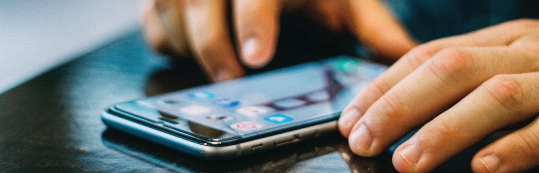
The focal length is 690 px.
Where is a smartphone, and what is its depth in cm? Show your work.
Position in the image: (248, 109)
Opposite edges: (105, 124), (386, 68)
Size in pixels = sqrt((386 - 105)^2 + (124 - 68)^2) = 287 px
Actual size ≈ 12.8 cm
Distance = focal length * actual size / size in pixels = 690 * 12.8 / 287 = 30.8 cm
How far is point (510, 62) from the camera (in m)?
0.303
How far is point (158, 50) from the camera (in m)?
0.463
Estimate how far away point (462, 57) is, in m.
0.289
